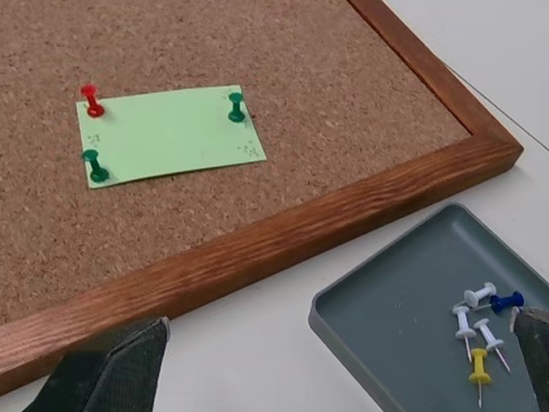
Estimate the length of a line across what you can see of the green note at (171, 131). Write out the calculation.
Actual size ≈ 7.4 cm
Opposite edges: (83, 146), (249, 118)
Apparent size = sqrt((249 - 83)^2 + (146 - 118)^2) = 168 px
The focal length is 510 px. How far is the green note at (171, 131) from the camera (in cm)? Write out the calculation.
Depth = focal length * actual size / apparent size = 510 * 7.4 / 168 = 22.5 cm
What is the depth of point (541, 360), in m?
0.09
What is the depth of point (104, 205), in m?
0.20
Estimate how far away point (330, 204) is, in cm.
21.6
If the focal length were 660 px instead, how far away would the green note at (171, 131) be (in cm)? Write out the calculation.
Depth = focal length * actual size / apparent size = 660 * 7.4 / 168 = 29.1 cm
